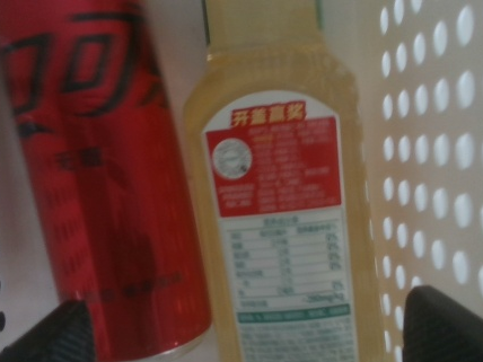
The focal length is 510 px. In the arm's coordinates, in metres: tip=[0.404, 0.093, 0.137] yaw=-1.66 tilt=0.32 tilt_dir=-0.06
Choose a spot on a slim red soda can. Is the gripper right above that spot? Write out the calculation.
Slim red soda can: pixel (98, 140)
Going straight down, the gripper lands at: (250, 290)
Gap right in the picture ~ -0.050 m
Gap up in the picture ~ 0.052 m
Picture right, in the arm's axes = (cos(yaw), sin(yaw)) = (cos(-1.66), sin(-1.66)) = (-0.089, -0.996)
Picture up, in the arm's axes = (-sin(yaw), cos(yaw)) = (0.996, -0.089)
Move = gap right * picture right + gap up * picture up = -0.050 * (-0.089, -0.996) + 0.052 * (0.996, -0.089) = (0.056, 0.045) m
Target = tip + move = (0.404, 0.093) + (0.056, 0.045) = (0.460, 0.138) m
Distance to move = sqrt(0.056**2 + 0.045**2) = 0.072 m
Lined up (within 0.02 m)? 0.072 >= 0.02, so no
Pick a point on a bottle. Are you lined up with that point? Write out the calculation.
Bottle: pixel (274, 124)
Going straight down, the gripper lands at: (250, 290)
Gap right in the picture ~ 0.009 m
Gap up in the picture ~ 0.054 m
Picture right, in the arm's axes = (cos(yaw), sin(yaw)) = (cos(-1.66), sin(-1.66)) = (-0.089, -0.996)
Picture up, in the arm's axes = (-sin(yaw), cos(yaw)) = (0.996, -0.089)
Move = gap right * picture right + gap up * picture up = 0.009 * (-0.089, -0.996) + 0.054 * (0.996, -0.089) = (0.053, -0.014) m
Target = tip + move = (0.404, 0.093) + (0.053, -0.014) = (0.457, 0.079) m
Distance to move = sqrt(0.053**2 + (-0.014)**2) = 0.055 m
Lined up (within 0.02 m)? 0.055 >= 0.02, so no
